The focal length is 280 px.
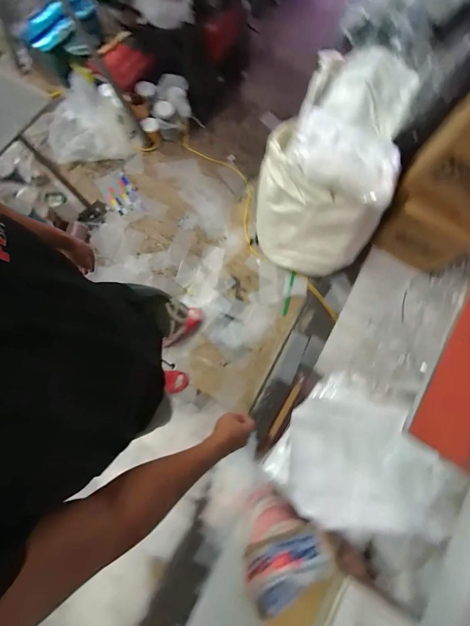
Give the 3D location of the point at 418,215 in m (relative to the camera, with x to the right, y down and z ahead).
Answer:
(0.902, -0.481, 1.374)

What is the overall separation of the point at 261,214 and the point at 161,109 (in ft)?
3.00

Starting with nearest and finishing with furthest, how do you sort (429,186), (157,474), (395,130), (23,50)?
(157,474)
(429,186)
(395,130)
(23,50)

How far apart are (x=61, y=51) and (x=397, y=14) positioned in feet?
5.86

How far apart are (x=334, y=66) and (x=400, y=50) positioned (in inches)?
13.90

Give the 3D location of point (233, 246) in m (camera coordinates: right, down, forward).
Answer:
(-0.006, -0.384, 1.605)

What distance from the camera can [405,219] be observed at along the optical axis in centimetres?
142.5

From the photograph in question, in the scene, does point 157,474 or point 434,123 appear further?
point 434,123

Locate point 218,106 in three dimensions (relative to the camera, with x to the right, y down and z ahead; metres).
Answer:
(-0.102, -1.284, 1.739)

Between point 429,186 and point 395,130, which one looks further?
point 395,130

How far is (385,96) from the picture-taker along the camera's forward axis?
4.483ft

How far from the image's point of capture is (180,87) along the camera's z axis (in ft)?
5.27

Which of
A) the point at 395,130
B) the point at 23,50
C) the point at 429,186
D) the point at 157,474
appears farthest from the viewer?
the point at 23,50

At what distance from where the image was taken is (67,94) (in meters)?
1.61

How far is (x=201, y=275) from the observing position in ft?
5.13

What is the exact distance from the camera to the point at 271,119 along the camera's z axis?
183.4 cm

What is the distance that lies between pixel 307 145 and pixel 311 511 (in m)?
1.33

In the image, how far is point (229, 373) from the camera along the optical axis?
1484 mm

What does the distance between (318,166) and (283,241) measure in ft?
1.32

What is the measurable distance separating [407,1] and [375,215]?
5.052ft

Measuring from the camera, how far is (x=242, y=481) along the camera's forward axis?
119.5cm

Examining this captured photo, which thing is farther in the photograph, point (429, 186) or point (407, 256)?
point (407, 256)

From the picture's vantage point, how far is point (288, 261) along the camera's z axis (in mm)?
1556
